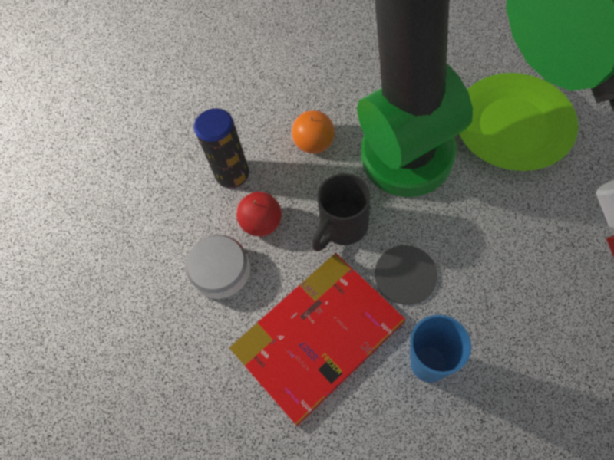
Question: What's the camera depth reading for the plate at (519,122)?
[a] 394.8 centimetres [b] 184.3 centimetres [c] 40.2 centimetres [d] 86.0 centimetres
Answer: d

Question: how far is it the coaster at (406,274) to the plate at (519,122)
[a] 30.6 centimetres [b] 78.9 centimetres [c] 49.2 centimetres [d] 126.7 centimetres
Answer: a

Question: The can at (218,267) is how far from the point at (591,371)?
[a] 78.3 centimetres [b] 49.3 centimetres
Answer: b

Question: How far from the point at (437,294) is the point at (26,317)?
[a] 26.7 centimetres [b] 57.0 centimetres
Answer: b

